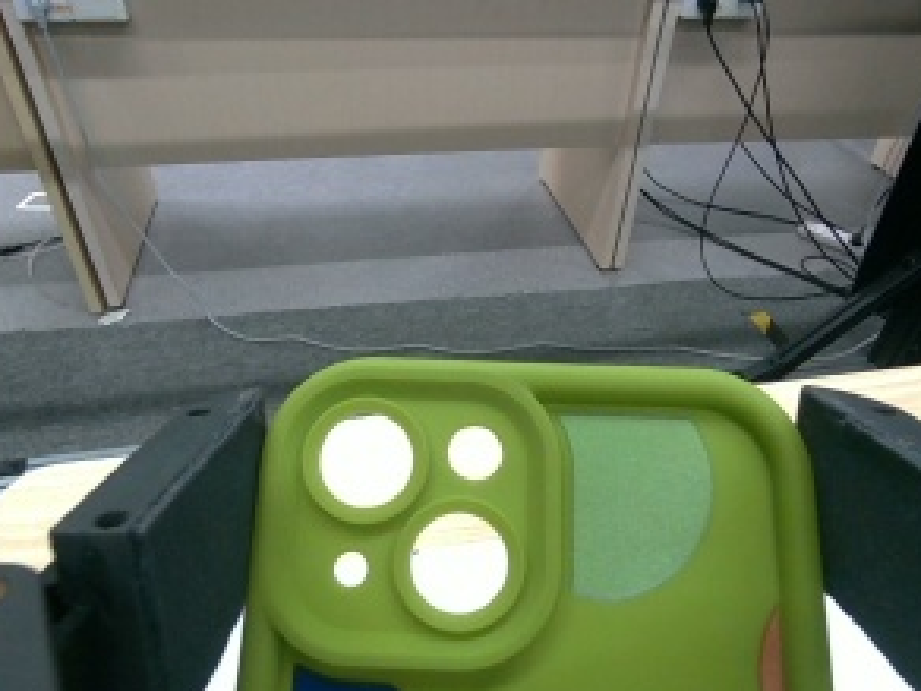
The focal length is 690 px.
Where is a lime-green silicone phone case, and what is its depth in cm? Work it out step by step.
Position in the image: (540, 594)
Opposite edges: (253, 558), (818, 558)
Size in the image = 818 - 253 = 565 px
Physical size ≈ 7.3 cm
Distance = focal length * physical size / size in the image = 690 * 7.3 / 565 = 8.9 cm
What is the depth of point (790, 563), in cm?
8.9
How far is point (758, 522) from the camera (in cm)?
9.1
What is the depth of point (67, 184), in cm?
134.5
